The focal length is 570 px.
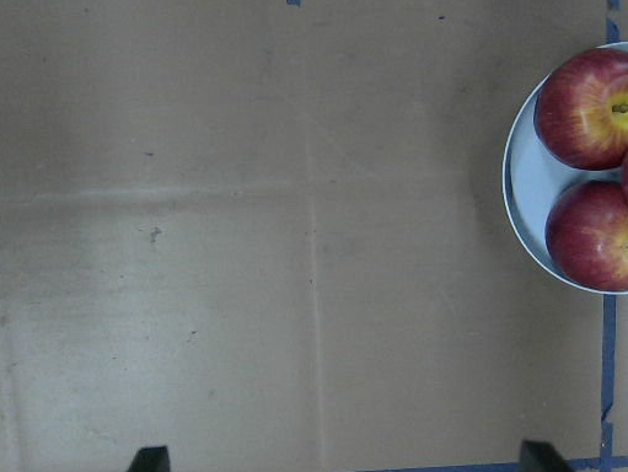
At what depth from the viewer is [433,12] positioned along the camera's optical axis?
423 millimetres

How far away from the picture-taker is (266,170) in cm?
43.2

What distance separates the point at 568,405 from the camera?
1.501 ft

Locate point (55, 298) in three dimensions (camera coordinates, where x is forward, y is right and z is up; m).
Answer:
(0.436, -0.200, -0.048)

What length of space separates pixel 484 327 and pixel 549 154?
14.1cm

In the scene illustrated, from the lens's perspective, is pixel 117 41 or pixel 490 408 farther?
pixel 490 408

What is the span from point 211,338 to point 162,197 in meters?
0.116

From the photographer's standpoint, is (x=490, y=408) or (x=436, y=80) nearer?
(x=436, y=80)

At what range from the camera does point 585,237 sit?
1.254ft

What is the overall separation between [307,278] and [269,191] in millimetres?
74

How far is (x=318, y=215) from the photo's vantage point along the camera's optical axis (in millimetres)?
436

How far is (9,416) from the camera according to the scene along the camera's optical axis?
0.444 meters

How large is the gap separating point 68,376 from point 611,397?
43.4 cm

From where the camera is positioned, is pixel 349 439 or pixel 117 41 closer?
pixel 117 41

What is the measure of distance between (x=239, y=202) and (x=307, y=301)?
9.4 centimetres

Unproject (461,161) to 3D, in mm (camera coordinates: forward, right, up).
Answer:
(435, 112, 56)

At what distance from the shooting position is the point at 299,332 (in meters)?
0.445

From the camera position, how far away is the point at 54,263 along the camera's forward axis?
43.3 cm

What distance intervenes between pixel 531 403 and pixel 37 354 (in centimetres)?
39.4

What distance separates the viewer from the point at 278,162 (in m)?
0.431

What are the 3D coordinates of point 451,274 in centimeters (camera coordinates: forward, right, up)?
(44.4, 10.7, -3.0)
